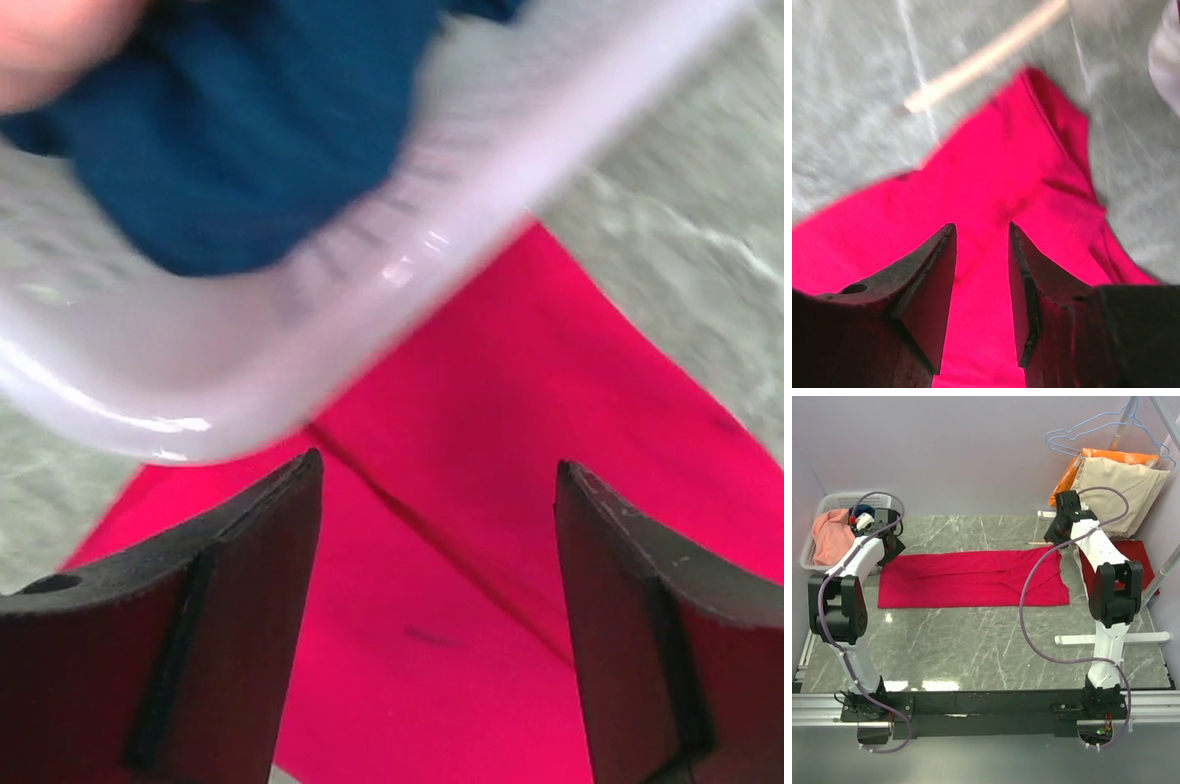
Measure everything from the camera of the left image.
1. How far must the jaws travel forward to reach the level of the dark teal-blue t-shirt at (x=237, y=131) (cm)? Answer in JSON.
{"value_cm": 5.6}
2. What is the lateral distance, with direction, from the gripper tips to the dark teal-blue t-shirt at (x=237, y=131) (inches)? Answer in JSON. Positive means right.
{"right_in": -1.8}
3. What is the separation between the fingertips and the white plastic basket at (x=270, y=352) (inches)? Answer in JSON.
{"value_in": 1.9}
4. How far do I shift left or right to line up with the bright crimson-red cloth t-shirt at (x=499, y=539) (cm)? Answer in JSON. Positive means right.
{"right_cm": 1.9}
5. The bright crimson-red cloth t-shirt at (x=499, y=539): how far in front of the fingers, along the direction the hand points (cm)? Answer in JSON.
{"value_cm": 3.4}
